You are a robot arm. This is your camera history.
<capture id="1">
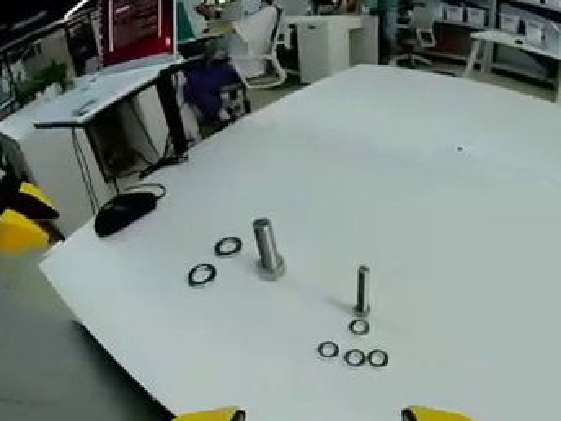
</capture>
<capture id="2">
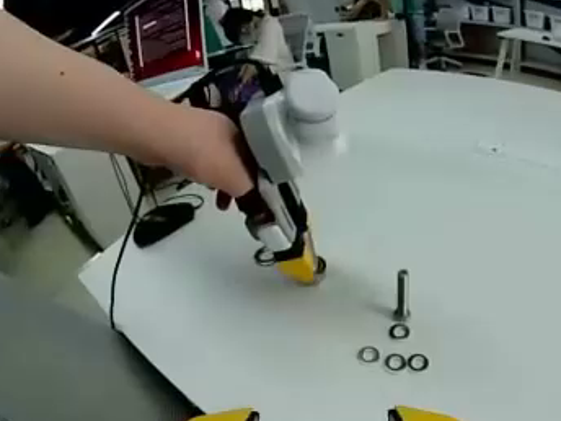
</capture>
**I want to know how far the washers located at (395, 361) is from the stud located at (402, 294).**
~0.059 metres

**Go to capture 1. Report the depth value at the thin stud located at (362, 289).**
~0.289 metres

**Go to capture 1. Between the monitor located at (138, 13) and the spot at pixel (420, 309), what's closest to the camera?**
the spot at pixel (420, 309)

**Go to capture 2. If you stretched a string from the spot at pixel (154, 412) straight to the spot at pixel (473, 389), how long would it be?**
~0.294 metres

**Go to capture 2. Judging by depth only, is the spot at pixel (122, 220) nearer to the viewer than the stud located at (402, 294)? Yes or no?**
no

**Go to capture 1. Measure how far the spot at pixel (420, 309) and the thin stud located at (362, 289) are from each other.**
~0.068 metres

